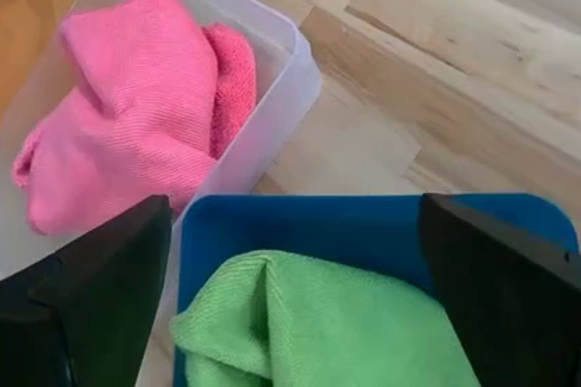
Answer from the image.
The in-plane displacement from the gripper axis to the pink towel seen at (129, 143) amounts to 8.4cm left and 3.9cm down.
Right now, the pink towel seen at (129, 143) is 17.5cm from the gripper tips.
